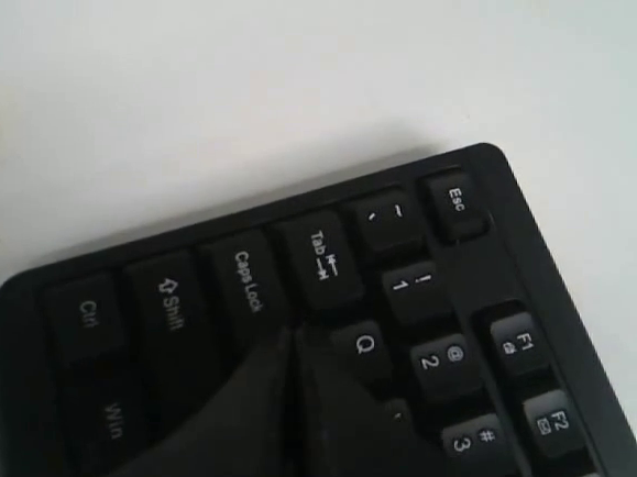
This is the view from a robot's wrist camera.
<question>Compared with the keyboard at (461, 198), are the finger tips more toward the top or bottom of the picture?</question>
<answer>bottom</answer>
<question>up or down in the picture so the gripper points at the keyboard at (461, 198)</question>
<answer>up</answer>
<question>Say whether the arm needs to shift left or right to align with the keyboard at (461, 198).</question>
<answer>right</answer>
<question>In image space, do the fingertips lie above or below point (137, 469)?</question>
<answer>above</answer>
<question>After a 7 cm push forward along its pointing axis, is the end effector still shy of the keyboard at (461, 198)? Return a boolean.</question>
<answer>false</answer>
